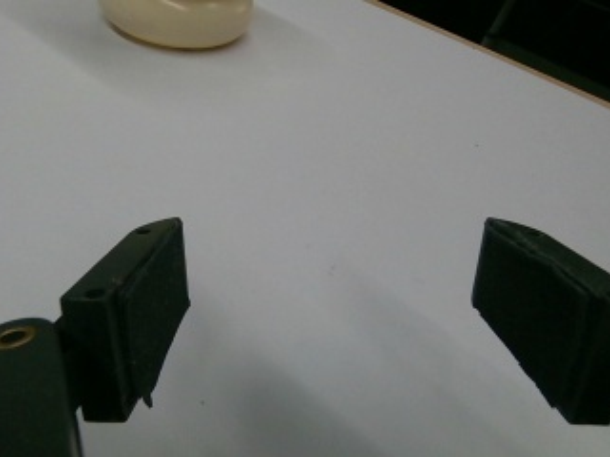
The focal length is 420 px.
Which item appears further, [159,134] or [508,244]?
[159,134]

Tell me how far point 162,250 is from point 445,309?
12.2 centimetres

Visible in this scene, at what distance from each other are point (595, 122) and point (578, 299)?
333mm

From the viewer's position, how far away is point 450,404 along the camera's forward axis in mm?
140

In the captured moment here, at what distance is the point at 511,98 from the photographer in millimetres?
328

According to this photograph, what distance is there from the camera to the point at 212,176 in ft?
0.626

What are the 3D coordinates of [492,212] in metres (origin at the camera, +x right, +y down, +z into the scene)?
(0.098, -0.009, 0.219)

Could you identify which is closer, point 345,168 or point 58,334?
point 58,334

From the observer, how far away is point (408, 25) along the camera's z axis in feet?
1.319

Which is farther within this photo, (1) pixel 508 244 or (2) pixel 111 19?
(2) pixel 111 19

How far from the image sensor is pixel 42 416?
0.157ft

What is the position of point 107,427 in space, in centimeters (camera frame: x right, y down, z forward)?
(-5.4, 5.5, 11.2)

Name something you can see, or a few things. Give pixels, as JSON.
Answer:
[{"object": "lowest ring", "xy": [178, 21]}]

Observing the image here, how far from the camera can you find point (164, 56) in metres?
0.258

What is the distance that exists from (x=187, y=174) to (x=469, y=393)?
145 mm

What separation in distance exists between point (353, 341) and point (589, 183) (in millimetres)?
210

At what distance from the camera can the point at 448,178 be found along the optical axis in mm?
232

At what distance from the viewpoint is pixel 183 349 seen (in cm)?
13.2
